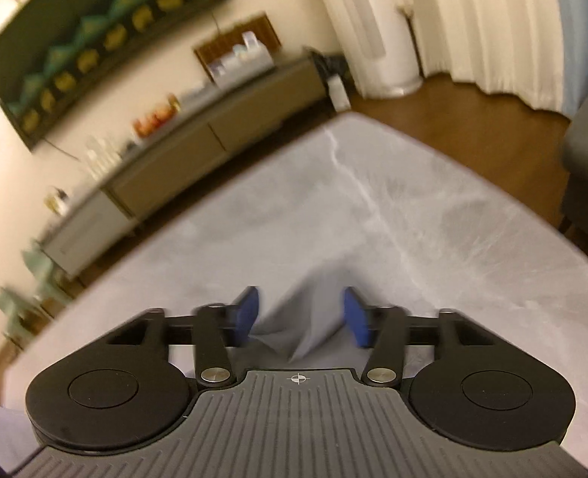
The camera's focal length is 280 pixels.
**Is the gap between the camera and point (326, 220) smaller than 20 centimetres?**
no

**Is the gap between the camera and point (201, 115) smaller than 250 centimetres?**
yes

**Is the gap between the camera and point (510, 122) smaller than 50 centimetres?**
no

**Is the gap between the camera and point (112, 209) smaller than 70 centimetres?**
no

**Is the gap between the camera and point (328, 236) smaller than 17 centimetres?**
no

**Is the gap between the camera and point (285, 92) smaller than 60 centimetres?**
no

